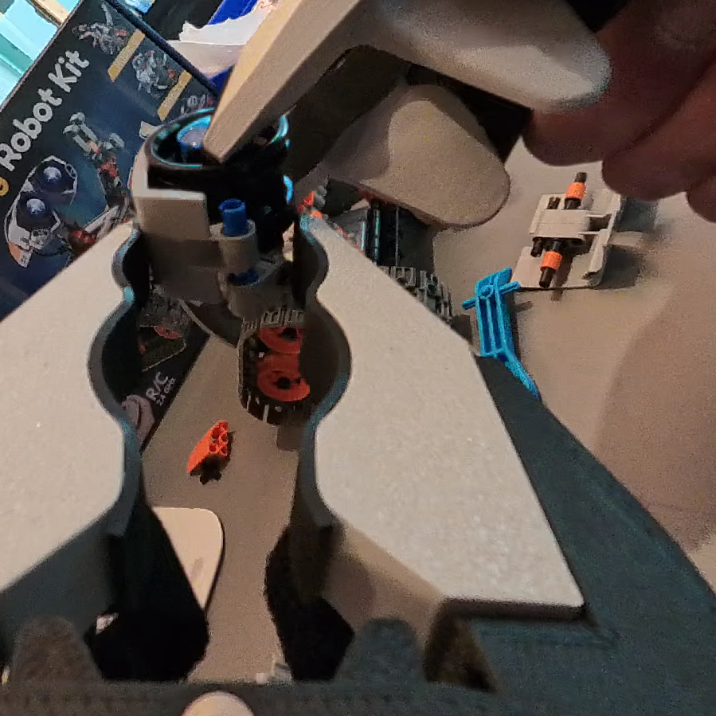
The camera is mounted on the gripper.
distance the spot at (80,205) and the spot at (214,614)
(Unit: metres) Digits only. 0.288
Estimate how far from the lens the spot at (214,614) is. (Unit: metres) Digits only. 0.345
What's the camera depth reading for the spot at (80,205), in metres? Digits only. 0.428
Does the spot at (204,290) lie beyond 0.072 meters of the camera? (yes/no) yes
Check whether the distance from the camera to the spot at (571,21) exceeds 0.3 meters. (yes/no) no
